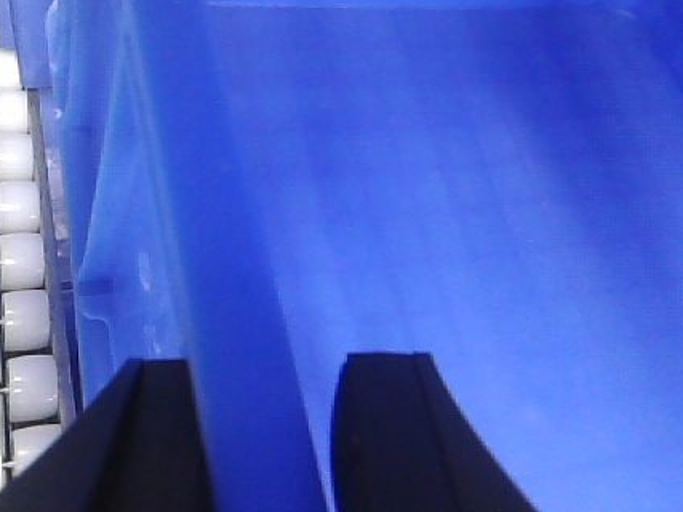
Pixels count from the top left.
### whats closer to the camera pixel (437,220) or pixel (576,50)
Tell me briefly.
Comparing how far pixel (437,220) and pixel (576,50) are from the camera, the nearer is pixel (437,220).

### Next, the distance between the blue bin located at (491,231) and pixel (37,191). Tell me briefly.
Taking depth into account, the blue bin located at (491,231) and pixel (37,191) are 25.1 cm apart.

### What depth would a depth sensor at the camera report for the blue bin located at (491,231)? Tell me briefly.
The distance between the lens and the blue bin located at (491,231) is 34.8 cm.

